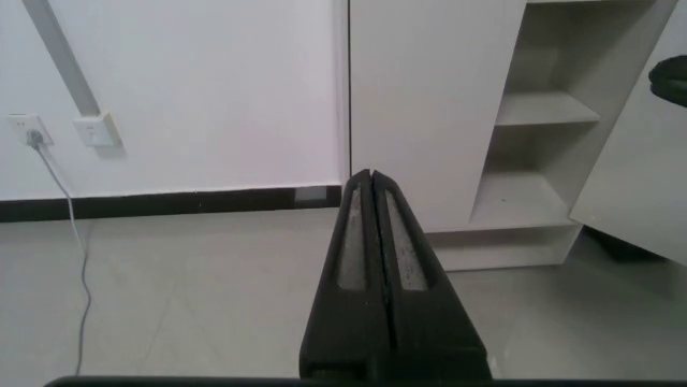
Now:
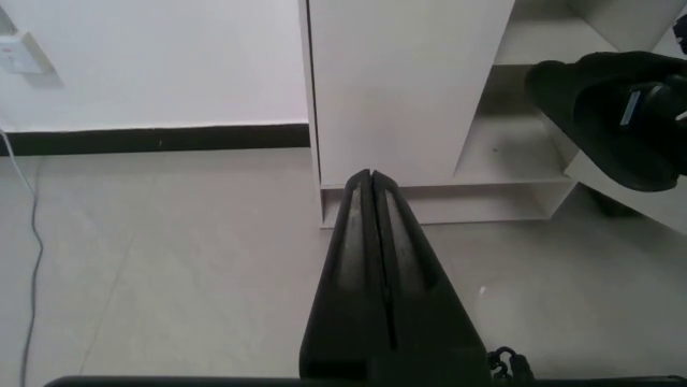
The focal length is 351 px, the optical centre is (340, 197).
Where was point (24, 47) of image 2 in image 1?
[103, 125]
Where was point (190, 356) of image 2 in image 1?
out of view
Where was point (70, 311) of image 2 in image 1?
[115, 358]
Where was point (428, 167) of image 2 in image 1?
[448, 214]
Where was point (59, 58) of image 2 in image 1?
[128, 133]
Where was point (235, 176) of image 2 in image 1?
[268, 233]
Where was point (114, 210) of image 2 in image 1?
[157, 264]
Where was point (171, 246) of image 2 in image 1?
[210, 296]
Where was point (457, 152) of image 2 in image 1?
[473, 199]
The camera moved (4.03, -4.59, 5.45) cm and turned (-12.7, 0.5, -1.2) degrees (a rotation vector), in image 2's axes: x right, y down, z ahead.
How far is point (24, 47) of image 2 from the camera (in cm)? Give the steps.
Match in image 1: (103, 125)
Lens distortion: small
Corrected for the turn = (103, 125) rotated by (12.7, -0.5, 1.2) degrees = (83, 32)
Disparity in x = 83 - 24 = 59 px
Pixels from centre = 83 - 340 = -257 px
Depth = (focal length * move right - pixels from centre * move ahead) / disparity = (351 * 4.03 - (-257) * 5.45) / 59 = (1414.53 - (-1400.65)) / 59 = 2815.18 / 59 = 47.7 cm
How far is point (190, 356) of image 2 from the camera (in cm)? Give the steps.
Match in image 1: out of view, so can't triangulate
Depth by eye ≈ 44.0 cm
